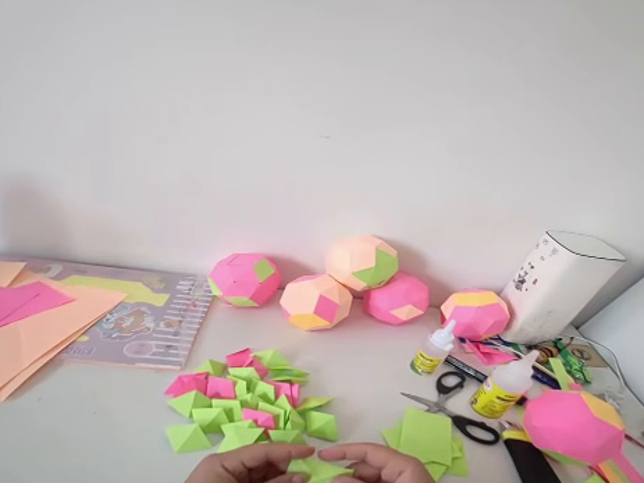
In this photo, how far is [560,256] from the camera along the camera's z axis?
0.544 m

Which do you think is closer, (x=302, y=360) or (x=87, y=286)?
(x=302, y=360)

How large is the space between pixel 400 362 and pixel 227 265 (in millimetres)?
273

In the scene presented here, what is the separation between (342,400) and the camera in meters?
0.471

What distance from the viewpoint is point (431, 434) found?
17.36 inches

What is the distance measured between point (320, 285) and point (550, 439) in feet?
1.057

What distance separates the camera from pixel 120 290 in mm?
595

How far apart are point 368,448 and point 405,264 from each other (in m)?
0.349

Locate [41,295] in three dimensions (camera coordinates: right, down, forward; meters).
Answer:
(-0.344, 0.089, 0.562)

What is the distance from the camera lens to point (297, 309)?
1.774 ft

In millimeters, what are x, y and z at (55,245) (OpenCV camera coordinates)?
(-374, 10, 649)

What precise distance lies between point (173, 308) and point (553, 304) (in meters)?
0.501

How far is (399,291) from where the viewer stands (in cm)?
58.1

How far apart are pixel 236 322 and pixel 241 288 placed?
0.199 ft

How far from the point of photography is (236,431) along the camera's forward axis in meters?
0.403

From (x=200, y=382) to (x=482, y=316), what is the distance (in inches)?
14.59

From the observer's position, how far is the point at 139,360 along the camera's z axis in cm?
48.1

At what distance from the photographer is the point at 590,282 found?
55.7 centimetres

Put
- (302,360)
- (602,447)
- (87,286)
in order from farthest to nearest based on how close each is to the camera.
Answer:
(87,286) → (302,360) → (602,447)

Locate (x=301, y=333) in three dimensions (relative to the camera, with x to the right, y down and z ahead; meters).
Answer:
(-0.026, 0.161, 0.574)

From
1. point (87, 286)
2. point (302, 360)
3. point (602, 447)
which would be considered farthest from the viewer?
point (87, 286)
